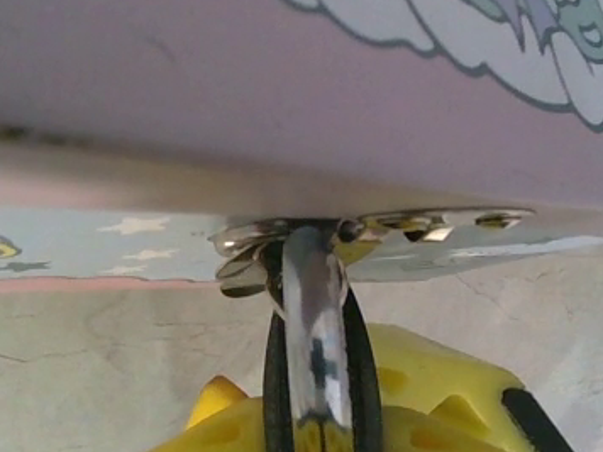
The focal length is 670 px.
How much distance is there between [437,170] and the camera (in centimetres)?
6.4

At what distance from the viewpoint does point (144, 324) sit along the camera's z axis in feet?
0.622

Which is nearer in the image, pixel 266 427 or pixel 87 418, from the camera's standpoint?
pixel 266 427

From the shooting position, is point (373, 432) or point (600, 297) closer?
point (373, 432)

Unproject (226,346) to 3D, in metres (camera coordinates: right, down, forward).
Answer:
(-0.023, 0.038, 0.211)

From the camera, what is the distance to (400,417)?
8.6cm

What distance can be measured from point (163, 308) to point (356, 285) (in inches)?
3.04

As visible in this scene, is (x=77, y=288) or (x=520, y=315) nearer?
(x=77, y=288)

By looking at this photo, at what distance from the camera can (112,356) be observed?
186 mm

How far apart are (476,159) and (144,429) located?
0.163 metres

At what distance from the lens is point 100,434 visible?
0.629ft

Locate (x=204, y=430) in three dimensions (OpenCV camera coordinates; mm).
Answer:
(-12, 25, 83)

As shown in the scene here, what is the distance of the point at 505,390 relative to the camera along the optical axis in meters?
0.116

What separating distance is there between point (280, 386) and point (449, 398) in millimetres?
49

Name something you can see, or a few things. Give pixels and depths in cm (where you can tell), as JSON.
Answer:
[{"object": "pale blue cartoon tin", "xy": [132, 43]}, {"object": "padlock", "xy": [319, 347], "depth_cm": 7.1}]

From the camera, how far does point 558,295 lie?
349 millimetres

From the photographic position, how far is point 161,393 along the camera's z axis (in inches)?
7.92
